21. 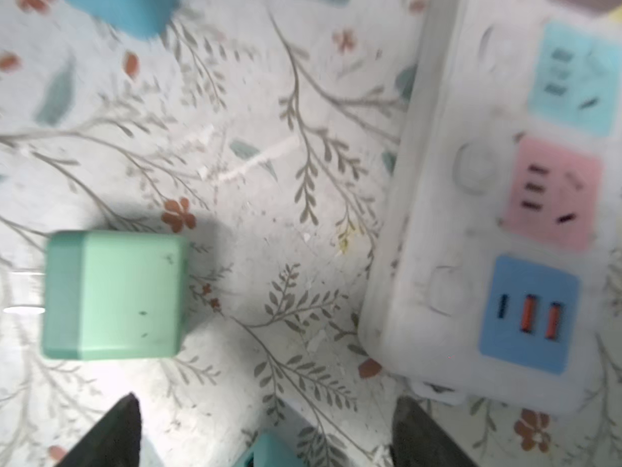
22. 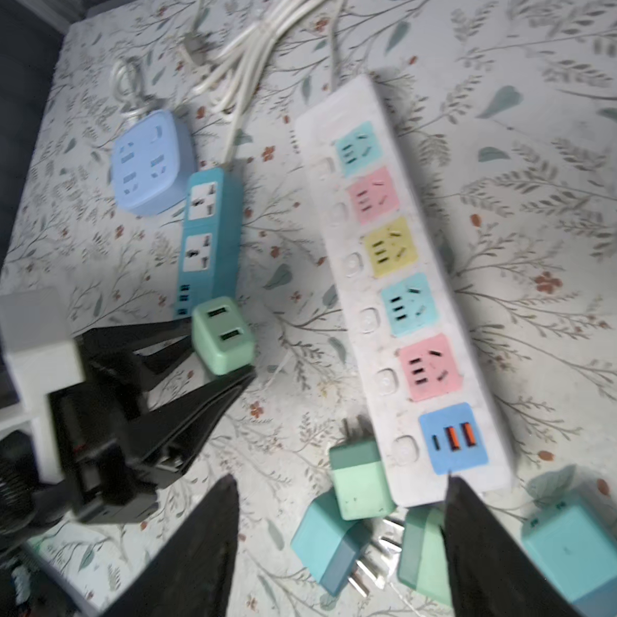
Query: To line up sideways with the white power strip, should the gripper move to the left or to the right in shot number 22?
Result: right
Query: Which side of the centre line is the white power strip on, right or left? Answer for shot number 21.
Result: right
